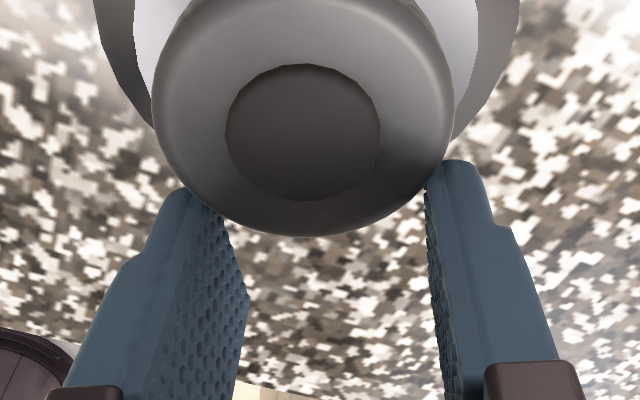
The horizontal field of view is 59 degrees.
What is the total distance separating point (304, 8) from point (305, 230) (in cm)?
4.7

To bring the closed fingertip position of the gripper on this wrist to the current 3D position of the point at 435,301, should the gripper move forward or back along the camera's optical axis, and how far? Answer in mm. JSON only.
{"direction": "back", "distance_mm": 19}

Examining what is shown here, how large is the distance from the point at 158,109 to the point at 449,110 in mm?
52

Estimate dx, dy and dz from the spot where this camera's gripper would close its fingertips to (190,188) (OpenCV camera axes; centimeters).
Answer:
(-2.7, -1.1, -1.9)

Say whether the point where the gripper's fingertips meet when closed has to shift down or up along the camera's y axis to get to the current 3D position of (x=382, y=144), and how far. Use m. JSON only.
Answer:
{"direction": "up", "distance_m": 0.019}

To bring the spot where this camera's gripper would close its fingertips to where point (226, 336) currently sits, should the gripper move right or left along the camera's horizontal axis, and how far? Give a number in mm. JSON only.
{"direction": "left", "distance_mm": 22}

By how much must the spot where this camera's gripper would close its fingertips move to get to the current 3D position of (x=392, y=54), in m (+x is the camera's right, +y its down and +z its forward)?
(0.010, -0.033, -0.038)

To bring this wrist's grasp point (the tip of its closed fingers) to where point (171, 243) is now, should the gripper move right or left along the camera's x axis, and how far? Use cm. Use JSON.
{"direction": "left", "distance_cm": 3.0}

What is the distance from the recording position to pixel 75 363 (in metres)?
0.088

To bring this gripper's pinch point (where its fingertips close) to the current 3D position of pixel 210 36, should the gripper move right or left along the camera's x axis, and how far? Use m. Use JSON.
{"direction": "left", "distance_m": 0.019}

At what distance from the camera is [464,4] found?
0.119m

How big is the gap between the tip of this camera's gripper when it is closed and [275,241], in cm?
5.4

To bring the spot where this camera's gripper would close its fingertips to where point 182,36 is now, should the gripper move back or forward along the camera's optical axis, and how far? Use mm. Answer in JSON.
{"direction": "back", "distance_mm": 39}

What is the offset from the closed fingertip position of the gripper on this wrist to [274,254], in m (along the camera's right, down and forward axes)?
(-0.017, 0.009, 0.055)

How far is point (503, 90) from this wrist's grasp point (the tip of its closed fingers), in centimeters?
6.2

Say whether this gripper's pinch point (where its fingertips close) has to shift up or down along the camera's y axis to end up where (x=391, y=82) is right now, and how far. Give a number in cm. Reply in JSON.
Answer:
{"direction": "up", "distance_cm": 2.9}

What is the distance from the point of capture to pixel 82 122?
0.504 ft

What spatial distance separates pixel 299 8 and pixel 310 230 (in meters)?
0.047

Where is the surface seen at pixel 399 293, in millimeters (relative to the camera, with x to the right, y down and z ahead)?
(28, 33, 198)

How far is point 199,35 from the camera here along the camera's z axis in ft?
0.299
